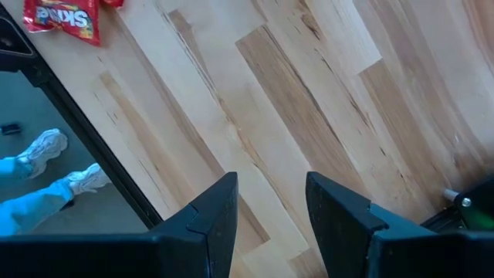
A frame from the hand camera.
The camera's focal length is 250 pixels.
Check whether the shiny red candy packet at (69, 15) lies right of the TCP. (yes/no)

No

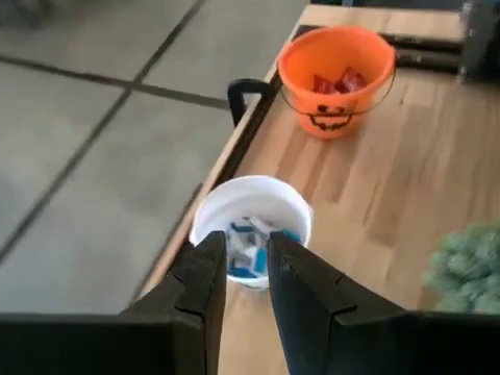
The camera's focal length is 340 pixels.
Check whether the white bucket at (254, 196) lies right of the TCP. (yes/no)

Yes

